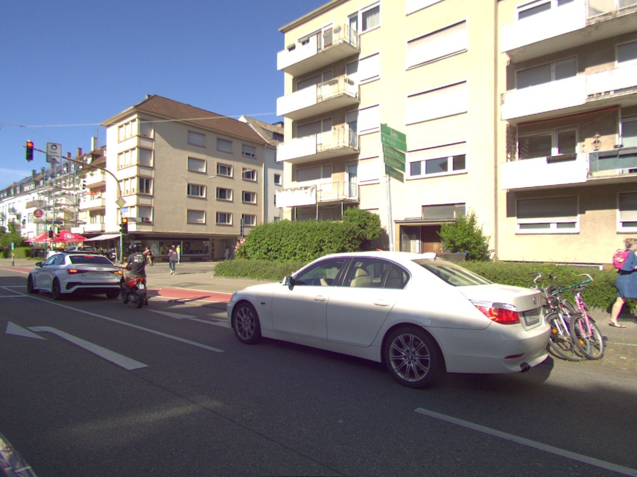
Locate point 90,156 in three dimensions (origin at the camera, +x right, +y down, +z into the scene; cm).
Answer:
(-3014, -1054, 5149)

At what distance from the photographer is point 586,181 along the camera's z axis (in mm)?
15688

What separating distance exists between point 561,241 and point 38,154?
2318 cm

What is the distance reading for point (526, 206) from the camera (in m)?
17.3

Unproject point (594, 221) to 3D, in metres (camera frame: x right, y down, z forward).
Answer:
(10.62, -0.64, 15.63)

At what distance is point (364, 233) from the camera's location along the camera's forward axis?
19.4m

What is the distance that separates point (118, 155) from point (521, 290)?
44234 mm

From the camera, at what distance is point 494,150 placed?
17.6 metres

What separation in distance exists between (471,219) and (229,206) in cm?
3396

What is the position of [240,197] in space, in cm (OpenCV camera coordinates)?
(-942, -480, 4738)

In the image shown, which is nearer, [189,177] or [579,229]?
[579,229]

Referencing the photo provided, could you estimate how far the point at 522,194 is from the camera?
17269 mm

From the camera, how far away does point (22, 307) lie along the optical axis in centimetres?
932

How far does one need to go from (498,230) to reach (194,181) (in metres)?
33.2

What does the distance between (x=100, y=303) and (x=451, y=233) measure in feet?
42.6

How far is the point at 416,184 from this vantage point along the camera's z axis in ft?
65.3

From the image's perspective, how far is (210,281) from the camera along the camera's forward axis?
17.1 meters

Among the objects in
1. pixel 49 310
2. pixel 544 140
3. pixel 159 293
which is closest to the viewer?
pixel 49 310

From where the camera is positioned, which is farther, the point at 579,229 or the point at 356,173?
the point at 356,173

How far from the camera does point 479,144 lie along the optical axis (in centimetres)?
1800

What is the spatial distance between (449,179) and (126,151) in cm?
3336

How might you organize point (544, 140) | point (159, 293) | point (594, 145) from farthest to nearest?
1. point (544, 140)
2. point (594, 145)
3. point (159, 293)

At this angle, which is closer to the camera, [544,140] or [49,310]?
[49,310]
